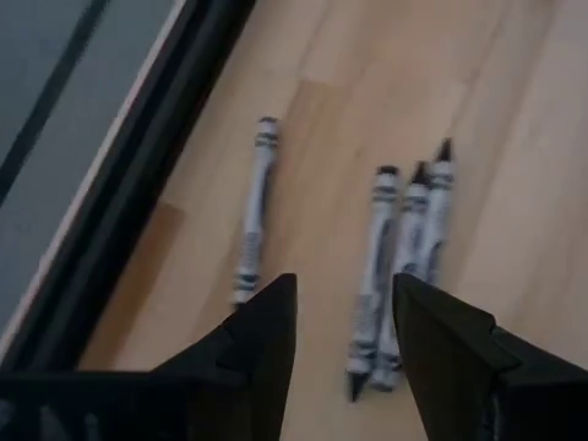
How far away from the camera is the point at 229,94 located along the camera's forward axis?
0.185m

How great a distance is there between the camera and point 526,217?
0.483 ft

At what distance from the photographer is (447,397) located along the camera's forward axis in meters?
0.072

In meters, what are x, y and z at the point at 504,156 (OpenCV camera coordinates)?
(0.084, -0.026, 0.154)

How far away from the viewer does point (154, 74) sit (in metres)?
0.172

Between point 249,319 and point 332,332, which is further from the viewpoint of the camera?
point 332,332

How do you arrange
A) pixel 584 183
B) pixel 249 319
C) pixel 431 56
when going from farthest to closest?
pixel 431 56 → pixel 584 183 → pixel 249 319

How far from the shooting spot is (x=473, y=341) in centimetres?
6.6

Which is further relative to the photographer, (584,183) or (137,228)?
(137,228)

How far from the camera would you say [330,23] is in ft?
0.595

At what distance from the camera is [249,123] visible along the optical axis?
7.08 inches

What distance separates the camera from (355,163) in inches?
6.52

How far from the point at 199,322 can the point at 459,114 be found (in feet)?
0.454

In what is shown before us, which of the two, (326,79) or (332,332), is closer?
(332,332)

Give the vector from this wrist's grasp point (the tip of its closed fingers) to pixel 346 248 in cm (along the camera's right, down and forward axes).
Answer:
(0.5, -0.9, 5.1)

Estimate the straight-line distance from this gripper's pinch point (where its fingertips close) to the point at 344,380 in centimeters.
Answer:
5.8

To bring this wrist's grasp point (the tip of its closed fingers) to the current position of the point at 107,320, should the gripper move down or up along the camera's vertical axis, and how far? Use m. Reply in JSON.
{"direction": "down", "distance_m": 0.023}

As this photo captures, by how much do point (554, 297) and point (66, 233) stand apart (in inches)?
7.49

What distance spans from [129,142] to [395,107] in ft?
0.369

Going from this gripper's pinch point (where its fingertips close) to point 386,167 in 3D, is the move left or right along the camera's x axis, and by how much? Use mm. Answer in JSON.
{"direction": "right", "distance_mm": 20}

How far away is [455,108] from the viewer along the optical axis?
161mm

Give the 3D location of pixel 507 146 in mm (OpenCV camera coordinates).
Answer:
(86, -30, 154)

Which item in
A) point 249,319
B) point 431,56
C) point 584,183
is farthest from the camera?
point 431,56

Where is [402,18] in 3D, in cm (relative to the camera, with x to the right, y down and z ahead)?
(4.8, -9.0, 17.4)

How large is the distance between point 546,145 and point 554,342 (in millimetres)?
76

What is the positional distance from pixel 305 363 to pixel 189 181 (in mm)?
93
